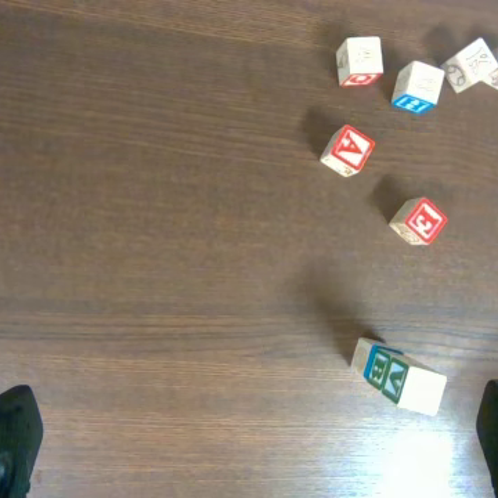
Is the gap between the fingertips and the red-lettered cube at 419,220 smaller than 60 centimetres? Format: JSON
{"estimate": true}

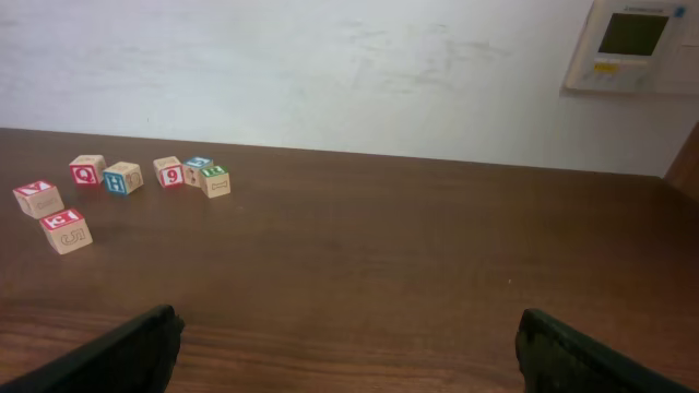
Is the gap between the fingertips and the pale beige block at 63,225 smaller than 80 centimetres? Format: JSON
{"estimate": true}

